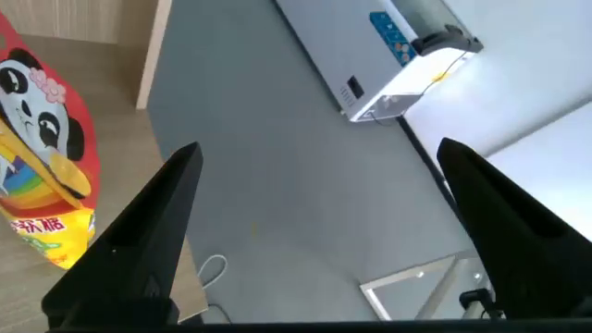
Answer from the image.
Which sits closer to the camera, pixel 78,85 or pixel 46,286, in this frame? The closer one is pixel 46,286.
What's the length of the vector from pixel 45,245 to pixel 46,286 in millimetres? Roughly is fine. Somewhere around 82 mm.
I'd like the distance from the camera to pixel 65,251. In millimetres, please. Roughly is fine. 301 mm from the camera.
